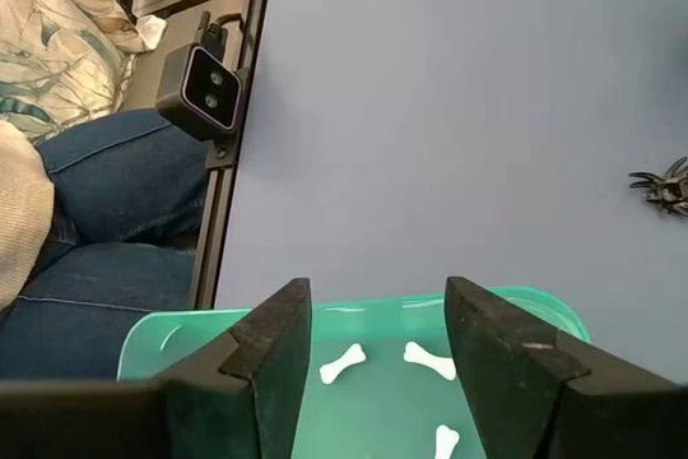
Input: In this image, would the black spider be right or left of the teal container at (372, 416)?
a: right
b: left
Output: a
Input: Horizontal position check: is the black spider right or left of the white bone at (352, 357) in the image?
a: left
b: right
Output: b
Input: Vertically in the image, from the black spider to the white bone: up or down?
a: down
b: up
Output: a
